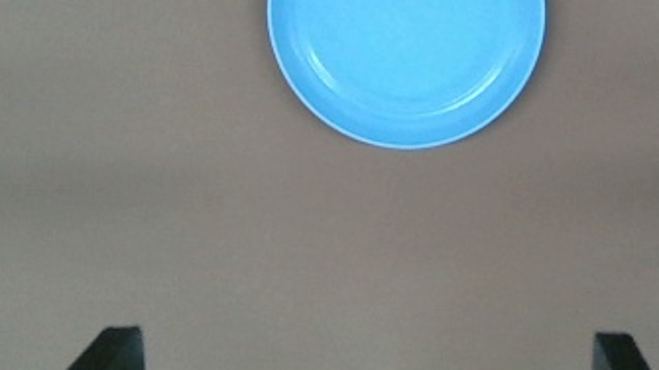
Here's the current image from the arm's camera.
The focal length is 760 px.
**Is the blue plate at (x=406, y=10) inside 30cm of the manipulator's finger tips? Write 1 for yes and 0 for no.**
0

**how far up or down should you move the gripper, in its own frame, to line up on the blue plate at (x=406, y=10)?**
5.9cm up

